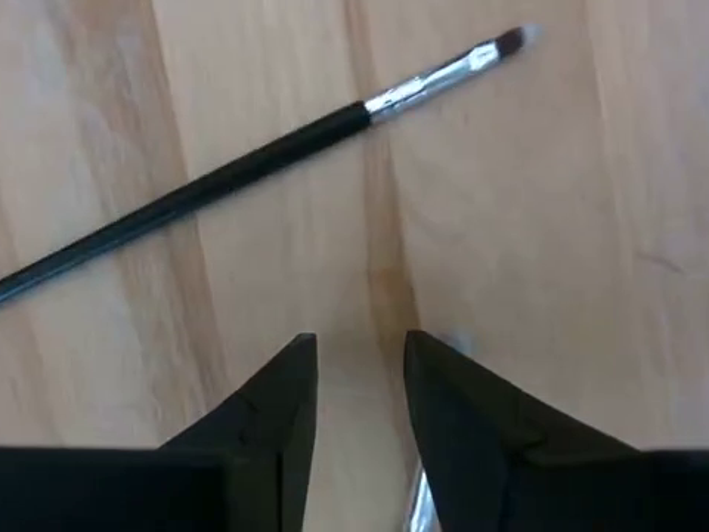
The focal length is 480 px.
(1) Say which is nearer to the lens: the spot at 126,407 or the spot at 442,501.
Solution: The spot at 442,501, by the look of it.
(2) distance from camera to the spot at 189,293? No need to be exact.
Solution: Close to 5 inches.
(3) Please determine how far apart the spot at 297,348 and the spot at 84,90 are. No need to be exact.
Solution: About 3 inches.
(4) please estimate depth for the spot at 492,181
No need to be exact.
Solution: That's 5 inches.
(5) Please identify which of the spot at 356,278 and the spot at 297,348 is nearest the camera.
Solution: It's the spot at 297,348.
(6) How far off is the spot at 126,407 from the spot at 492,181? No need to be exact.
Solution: approx 4 inches
